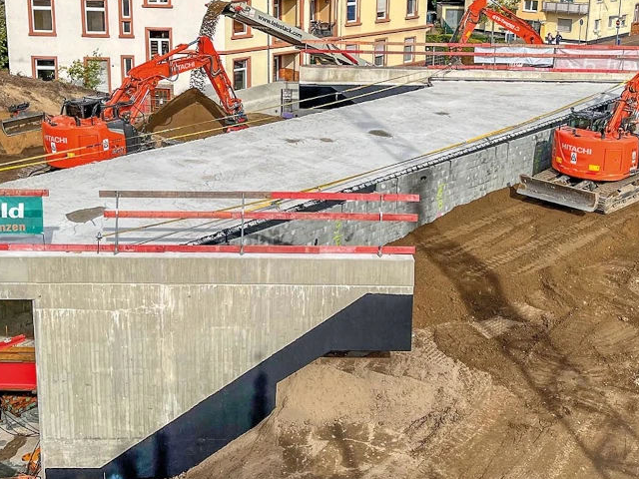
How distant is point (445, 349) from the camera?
60.0ft

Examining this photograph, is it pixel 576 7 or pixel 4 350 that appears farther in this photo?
pixel 576 7

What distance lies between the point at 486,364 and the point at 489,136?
9.63 metres

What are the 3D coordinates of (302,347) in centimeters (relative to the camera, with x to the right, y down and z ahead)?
(-29, 180, 1588)

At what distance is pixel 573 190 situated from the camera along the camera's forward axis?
24.7 m

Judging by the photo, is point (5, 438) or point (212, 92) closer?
point (5, 438)

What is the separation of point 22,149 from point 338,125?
10.7 m

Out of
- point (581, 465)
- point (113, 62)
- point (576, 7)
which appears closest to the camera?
point (581, 465)

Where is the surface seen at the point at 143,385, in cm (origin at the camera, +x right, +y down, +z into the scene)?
(-293, 243, 1572)

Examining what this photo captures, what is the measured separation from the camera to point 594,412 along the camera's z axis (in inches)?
650

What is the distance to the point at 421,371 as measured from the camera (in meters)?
17.5

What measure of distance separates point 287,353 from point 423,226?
862cm

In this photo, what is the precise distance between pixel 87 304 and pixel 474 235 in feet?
36.6

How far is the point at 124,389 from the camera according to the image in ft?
51.5

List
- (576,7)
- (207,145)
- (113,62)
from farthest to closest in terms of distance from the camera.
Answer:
(576,7)
(113,62)
(207,145)

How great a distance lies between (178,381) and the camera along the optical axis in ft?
51.8

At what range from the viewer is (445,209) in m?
24.2

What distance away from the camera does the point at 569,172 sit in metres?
25.2

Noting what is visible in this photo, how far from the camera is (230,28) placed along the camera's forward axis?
40674mm

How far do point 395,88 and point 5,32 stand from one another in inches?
841

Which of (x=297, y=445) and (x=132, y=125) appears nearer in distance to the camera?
(x=297, y=445)

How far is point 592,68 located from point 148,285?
2455 cm

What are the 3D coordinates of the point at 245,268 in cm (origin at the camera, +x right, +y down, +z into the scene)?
(-120, 48, 1537)
